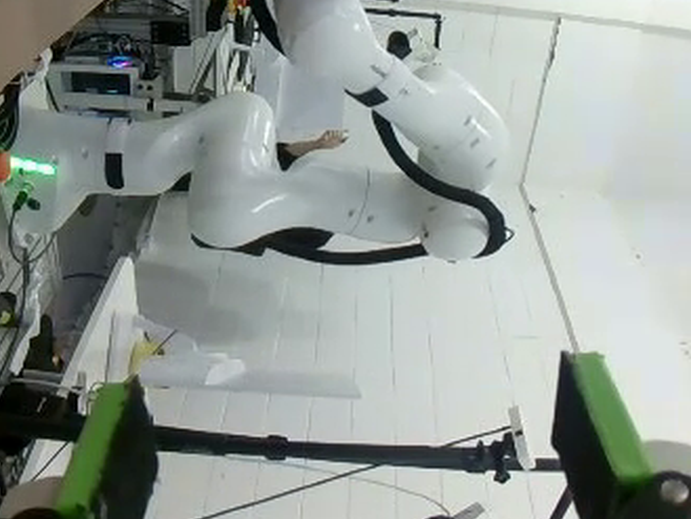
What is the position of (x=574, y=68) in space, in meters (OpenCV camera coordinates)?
(1.474, -1.193, 4.610)

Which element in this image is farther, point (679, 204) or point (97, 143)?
point (679, 204)

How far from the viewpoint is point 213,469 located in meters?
3.095

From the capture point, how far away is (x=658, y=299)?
13.716 feet

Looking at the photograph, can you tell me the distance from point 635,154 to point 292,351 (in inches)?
110.33

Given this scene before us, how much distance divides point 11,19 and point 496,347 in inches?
132.71

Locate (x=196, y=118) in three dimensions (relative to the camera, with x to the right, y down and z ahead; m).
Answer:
(-0.215, -0.202, 1.072)

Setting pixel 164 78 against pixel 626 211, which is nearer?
pixel 164 78

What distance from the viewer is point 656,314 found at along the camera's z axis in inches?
160.33

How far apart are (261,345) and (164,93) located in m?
1.332

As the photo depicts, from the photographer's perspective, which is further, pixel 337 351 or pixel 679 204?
pixel 679 204

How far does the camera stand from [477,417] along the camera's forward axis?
344.0 cm

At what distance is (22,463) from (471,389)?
2.750 meters

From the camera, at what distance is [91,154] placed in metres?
1.030

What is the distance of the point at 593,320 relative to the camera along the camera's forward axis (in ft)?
13.138

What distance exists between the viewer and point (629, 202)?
500.9cm

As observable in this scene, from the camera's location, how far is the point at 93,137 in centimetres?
103.5

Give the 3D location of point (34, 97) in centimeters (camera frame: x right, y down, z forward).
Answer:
(-47.6, -24.1, 108.0)

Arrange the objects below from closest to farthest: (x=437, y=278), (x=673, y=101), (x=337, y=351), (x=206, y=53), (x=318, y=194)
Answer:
(x=318, y=194) < (x=206, y=53) < (x=337, y=351) < (x=437, y=278) < (x=673, y=101)

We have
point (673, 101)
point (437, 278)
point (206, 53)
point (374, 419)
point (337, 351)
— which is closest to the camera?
point (206, 53)

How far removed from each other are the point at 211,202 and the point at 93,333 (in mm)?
426

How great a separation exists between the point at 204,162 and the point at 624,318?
350.3 centimetres

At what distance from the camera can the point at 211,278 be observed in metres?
4.118
